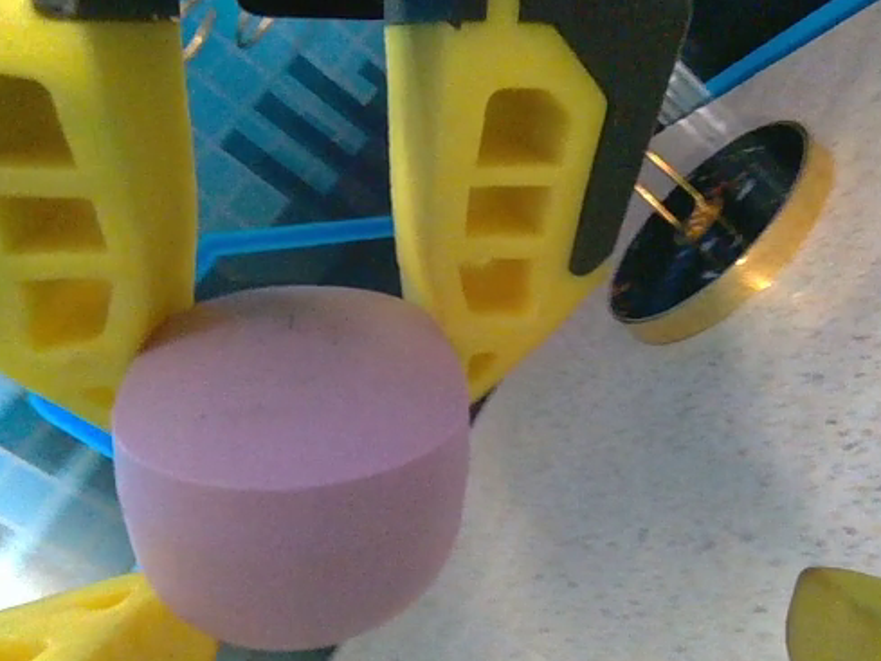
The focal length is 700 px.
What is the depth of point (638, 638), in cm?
28.1
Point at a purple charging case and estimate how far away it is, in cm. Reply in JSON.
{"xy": [292, 458], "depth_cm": 6.7}
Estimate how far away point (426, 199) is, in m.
0.09
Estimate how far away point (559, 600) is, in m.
0.34
